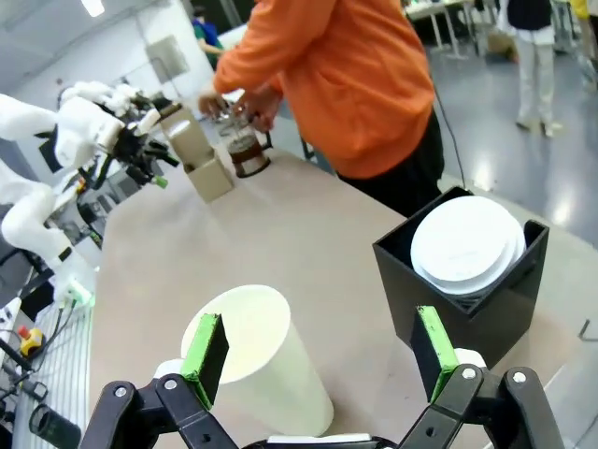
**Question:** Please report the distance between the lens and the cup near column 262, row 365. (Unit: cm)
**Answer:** about 20.6 cm

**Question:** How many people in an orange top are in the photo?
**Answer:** There is one person in an orange top.

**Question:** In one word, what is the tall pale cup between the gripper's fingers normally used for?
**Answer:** Drinking

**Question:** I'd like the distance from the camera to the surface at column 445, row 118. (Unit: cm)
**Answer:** about 270.9 cm

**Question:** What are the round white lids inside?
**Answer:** A black open-topped box

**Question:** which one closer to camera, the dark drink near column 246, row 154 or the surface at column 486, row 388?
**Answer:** the surface at column 486, row 388

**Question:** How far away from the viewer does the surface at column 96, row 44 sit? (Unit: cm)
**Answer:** about 481.3 cm

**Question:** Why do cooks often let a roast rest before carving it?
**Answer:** Resting helps the meat keep more of its juices when it is cut.

